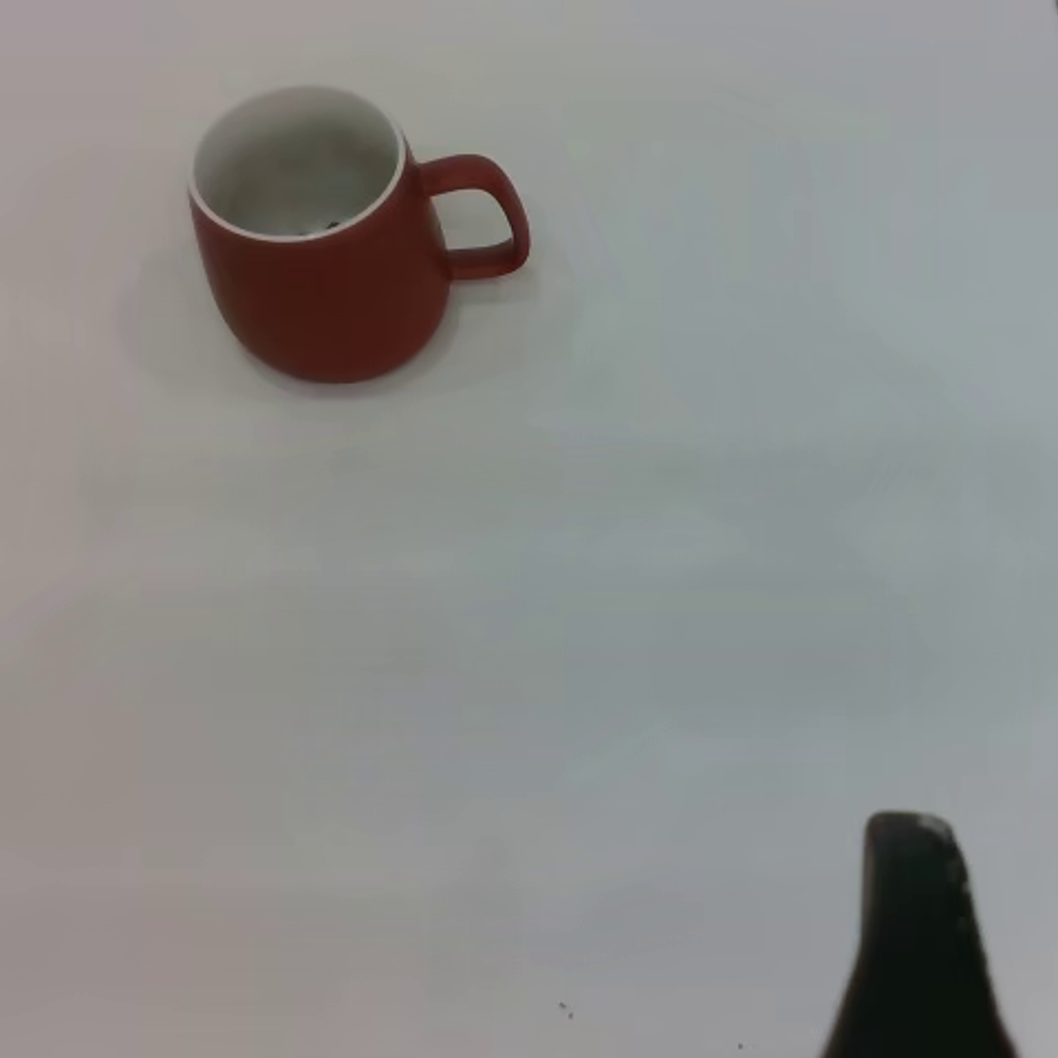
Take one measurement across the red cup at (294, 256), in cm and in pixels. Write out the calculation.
Physical span ~ 10.4 cm
Edges: (223, 317), (413, 156)
Span in pixels = sqrt((413 - 223)**2 + (317 - 156)**2) = 249 px
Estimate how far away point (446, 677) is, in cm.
50.1
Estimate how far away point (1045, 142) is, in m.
0.640
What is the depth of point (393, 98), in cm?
64.1
